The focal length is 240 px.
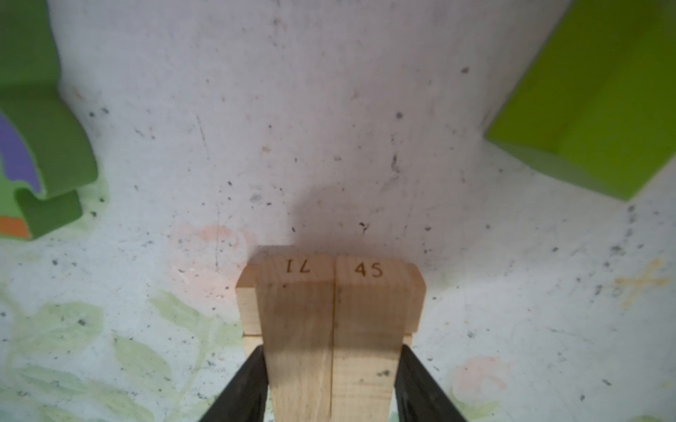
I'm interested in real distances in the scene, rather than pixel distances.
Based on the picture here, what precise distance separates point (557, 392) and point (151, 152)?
247 mm

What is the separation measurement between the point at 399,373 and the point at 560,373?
127 millimetres

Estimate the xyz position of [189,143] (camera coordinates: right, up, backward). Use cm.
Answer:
(-5.0, 2.6, -8.3)

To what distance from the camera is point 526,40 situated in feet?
0.237

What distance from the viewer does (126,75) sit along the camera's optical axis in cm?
7.4

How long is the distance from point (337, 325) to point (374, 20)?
0.292 feet

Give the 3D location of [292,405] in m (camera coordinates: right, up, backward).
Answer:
(-0.016, -0.070, -0.097)

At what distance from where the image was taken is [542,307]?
0.117 meters

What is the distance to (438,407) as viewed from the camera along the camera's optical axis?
62mm

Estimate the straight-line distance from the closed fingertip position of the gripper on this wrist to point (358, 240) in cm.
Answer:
4.6

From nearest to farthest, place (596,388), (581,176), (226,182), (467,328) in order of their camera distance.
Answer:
(581,176) → (226,182) → (467,328) → (596,388)

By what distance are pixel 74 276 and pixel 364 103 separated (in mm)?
141

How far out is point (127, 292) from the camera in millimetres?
109

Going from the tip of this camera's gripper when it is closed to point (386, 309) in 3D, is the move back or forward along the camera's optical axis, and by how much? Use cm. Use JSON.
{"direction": "back", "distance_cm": 1.7}

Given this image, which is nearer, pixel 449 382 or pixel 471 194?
pixel 471 194

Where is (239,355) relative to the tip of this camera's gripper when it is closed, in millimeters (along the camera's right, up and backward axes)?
(-49, -16, -34)

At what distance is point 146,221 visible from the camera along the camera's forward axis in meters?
0.095

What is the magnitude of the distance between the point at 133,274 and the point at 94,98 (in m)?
0.066

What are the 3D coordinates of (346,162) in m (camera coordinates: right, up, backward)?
(0.006, 0.021, -0.087)

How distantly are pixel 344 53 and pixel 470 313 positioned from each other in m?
0.121

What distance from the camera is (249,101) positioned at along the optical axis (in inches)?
3.07

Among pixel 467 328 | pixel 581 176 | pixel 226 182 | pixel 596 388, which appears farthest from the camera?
pixel 596 388

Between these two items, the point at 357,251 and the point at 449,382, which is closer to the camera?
the point at 357,251

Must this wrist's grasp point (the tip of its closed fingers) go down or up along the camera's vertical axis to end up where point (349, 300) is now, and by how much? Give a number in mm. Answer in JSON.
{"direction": "up", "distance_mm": 28}

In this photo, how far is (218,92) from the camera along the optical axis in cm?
7.7

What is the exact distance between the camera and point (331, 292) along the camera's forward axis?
7.4cm
